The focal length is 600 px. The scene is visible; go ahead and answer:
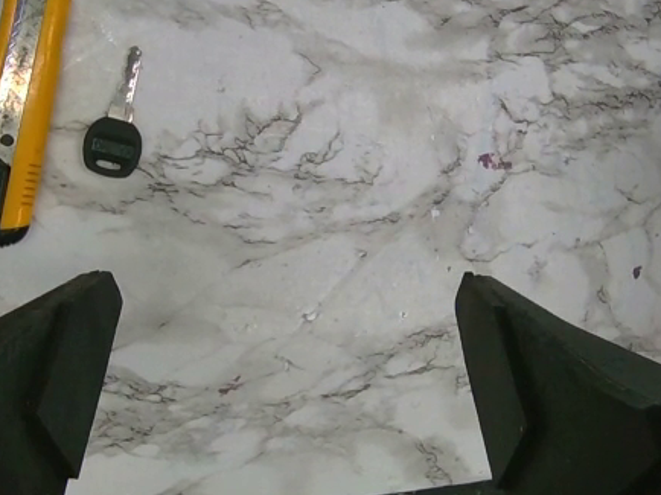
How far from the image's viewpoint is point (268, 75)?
0.307 m

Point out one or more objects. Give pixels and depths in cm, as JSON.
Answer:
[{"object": "black-headed key", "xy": [113, 142], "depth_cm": 28.0}, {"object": "marble worktop", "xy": [431, 145], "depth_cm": 34.8}]

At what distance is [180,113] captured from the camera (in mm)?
294

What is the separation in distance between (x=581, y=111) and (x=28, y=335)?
36.8cm

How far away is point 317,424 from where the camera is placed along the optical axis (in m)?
0.351

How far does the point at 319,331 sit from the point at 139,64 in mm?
171

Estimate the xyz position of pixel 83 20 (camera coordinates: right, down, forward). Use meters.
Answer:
(-0.116, -0.107, 0.271)

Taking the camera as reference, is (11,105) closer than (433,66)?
Yes

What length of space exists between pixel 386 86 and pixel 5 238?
20.9cm

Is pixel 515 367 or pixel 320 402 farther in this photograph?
pixel 320 402

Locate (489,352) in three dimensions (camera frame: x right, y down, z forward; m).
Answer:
(0.034, 0.022, 0.129)

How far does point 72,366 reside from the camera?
0.401ft

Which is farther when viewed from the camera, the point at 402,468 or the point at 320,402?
the point at 402,468

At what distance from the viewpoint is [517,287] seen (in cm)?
38.7

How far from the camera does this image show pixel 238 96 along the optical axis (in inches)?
11.93

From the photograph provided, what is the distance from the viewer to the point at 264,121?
310 mm

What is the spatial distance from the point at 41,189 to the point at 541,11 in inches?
11.95

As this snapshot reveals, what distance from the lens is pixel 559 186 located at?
0.388m
